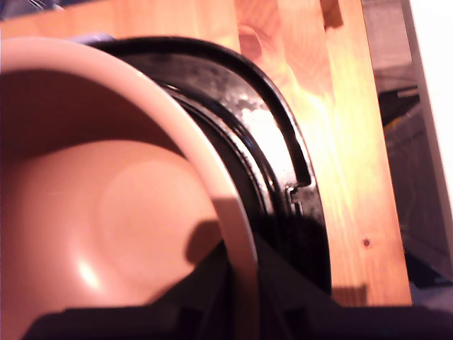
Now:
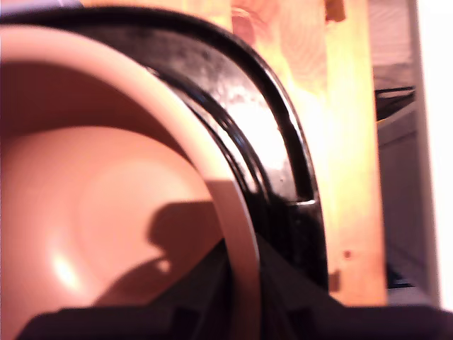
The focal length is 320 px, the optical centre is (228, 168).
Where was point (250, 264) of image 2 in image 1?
moved
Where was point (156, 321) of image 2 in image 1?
on the gripper
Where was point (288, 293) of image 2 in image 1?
on the gripper
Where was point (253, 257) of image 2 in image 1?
on the gripper
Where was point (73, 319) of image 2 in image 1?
on the gripper
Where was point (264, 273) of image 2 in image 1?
on the gripper
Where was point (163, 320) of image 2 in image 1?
on the gripper
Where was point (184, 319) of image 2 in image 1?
on the gripper
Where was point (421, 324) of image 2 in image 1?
on the gripper
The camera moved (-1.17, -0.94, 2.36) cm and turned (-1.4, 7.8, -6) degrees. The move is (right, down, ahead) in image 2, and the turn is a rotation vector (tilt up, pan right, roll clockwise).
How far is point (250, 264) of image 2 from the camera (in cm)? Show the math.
Match in image 1: it moved, so can't triangulate
Depth by eye: about 10.5 cm
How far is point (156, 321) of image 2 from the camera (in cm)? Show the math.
Match in image 1: it moves with the camera, so can't triangulate
Depth by eye: about 5.6 cm
